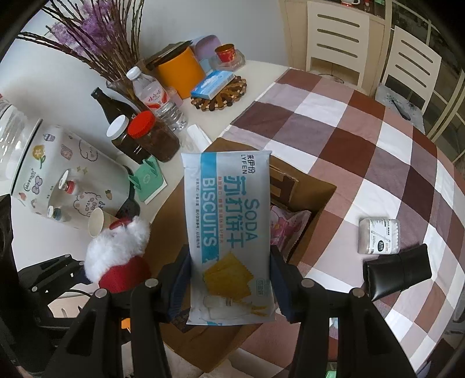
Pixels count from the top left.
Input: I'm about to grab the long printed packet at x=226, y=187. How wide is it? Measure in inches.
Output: ~1.9 inches
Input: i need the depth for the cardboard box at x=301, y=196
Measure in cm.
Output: ~19.8 centimeters
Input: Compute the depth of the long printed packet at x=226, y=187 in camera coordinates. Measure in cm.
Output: ~10.5 centimeters
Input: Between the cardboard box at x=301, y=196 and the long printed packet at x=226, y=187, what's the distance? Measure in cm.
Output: ~12.6 centimeters
